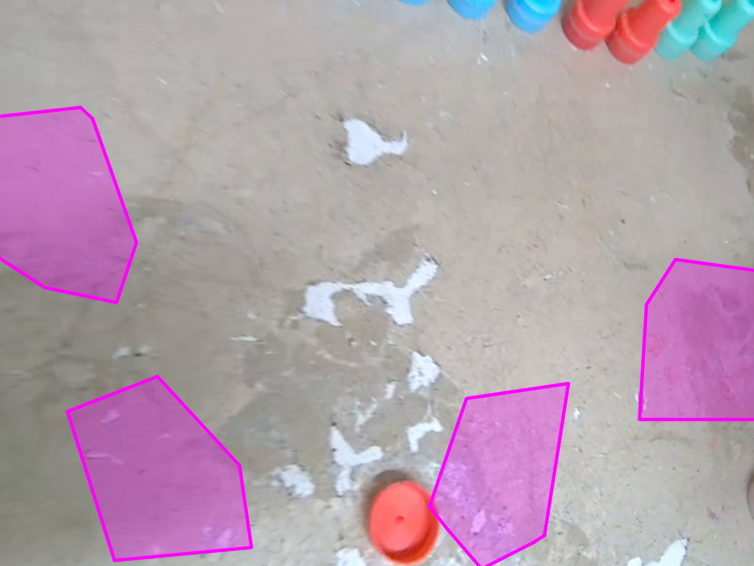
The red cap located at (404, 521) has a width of 27 mm.
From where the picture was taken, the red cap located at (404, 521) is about 228 mm away.
